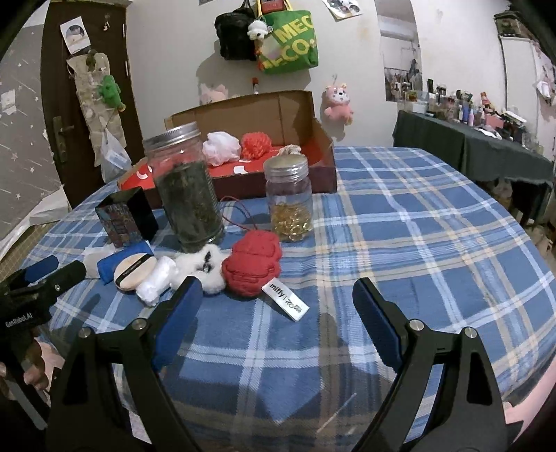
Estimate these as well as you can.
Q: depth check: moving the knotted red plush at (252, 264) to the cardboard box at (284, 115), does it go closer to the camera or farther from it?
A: farther
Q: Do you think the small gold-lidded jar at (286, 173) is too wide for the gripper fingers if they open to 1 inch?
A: yes
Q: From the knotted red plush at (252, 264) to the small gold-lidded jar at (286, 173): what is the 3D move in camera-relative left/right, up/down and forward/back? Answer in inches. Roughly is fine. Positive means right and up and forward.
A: [1, 3, 1]
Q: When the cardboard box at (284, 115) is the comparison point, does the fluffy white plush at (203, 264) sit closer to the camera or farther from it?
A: closer
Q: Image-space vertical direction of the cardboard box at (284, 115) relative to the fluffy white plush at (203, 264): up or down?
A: up
